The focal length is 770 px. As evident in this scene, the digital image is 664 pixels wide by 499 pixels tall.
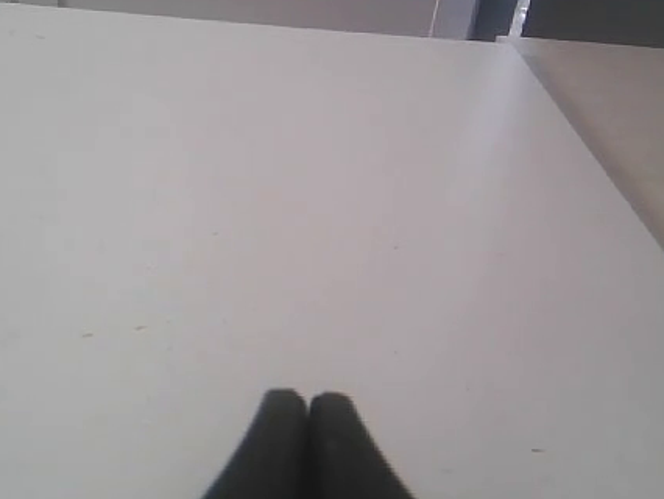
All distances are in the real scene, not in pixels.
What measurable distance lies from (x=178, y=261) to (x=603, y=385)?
222 mm

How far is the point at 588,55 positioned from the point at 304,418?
0.716 m

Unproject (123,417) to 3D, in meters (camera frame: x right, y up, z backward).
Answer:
(-0.087, -0.070, -0.322)

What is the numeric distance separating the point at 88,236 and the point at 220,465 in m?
0.172

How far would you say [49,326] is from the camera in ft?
1.181

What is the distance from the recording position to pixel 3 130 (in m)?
0.501

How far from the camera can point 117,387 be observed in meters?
0.334

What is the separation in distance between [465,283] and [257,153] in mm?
174

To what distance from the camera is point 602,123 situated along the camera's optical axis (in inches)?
24.39

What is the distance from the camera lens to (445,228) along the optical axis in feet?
1.520

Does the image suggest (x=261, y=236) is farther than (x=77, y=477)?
Yes

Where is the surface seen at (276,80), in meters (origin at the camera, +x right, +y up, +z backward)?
(-0.044, 0.135, -0.611)

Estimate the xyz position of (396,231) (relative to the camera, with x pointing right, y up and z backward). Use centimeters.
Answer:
(3.8, 1.1, -45.5)

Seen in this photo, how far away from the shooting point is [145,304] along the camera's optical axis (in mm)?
379

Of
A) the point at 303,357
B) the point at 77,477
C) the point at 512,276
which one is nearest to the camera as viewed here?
the point at 77,477

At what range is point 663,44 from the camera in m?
0.888

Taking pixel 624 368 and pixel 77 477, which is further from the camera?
pixel 624 368

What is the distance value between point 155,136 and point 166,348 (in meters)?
0.206

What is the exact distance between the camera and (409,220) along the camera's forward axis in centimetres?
46.7

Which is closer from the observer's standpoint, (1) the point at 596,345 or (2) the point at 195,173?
(1) the point at 596,345

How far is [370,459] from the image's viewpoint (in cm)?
8.8

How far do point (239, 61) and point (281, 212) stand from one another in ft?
0.734

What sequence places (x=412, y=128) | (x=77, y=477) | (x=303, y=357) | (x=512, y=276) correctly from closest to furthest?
(x=77, y=477) < (x=303, y=357) < (x=512, y=276) < (x=412, y=128)
